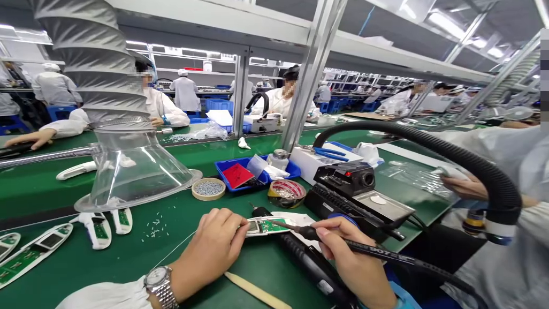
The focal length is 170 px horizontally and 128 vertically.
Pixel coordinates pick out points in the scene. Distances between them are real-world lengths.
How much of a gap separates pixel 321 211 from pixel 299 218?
2.09 inches

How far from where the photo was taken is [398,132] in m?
0.39

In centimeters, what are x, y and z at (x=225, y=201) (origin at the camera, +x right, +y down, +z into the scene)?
(-12.1, 15.2, 39.4)

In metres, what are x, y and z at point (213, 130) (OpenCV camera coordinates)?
(-0.306, -0.159, 0.792)

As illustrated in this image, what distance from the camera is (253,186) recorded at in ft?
1.33

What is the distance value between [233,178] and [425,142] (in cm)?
39.0

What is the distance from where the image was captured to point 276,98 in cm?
137.2

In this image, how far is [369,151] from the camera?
0.60 metres

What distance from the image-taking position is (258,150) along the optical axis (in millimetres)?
1045

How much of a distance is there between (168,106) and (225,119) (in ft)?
1.23

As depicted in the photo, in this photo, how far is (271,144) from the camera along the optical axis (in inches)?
40.59

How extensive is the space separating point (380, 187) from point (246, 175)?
18.03 inches

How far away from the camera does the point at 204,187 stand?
16.13 inches

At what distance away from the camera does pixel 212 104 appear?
126.03 inches

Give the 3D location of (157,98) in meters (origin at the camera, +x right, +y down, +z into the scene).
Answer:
(-0.696, -0.450, 0.870)

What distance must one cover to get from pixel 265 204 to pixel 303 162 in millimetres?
204

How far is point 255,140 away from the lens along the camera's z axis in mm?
959

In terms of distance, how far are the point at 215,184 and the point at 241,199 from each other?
0.09 metres
